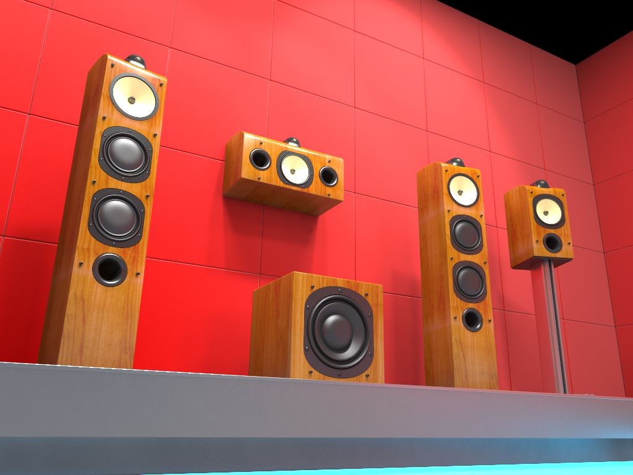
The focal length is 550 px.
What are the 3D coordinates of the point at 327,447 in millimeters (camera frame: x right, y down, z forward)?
(36, 661, 1726)

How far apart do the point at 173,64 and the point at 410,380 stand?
6.10 feet

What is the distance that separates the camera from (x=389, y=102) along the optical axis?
3107 millimetres

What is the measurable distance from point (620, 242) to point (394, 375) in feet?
6.62

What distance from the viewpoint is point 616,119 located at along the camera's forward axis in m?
3.80

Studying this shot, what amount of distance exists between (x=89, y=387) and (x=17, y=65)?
151 cm

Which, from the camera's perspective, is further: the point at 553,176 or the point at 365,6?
the point at 553,176

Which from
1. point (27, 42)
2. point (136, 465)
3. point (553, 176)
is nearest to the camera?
point (136, 465)

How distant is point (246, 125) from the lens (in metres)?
2.60

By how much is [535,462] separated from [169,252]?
1669 mm

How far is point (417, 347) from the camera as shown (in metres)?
2.74

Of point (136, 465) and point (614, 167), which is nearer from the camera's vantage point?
point (136, 465)

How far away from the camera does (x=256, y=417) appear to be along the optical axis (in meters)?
1.43

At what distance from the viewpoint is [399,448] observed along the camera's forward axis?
1850 millimetres

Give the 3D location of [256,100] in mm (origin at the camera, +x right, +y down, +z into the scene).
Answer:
(-290, -666, 2667)

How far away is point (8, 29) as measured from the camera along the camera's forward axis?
218 centimetres

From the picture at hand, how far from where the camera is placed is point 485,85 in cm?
358

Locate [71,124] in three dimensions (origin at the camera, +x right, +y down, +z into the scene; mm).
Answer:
(-984, -453, 2201)

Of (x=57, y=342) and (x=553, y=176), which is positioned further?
(x=553, y=176)

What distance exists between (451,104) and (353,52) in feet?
2.37

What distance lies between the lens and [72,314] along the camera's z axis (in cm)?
149

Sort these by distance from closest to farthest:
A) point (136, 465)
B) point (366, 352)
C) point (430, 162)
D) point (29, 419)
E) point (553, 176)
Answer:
point (29, 419) → point (136, 465) → point (366, 352) → point (430, 162) → point (553, 176)

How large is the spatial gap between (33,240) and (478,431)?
1702mm
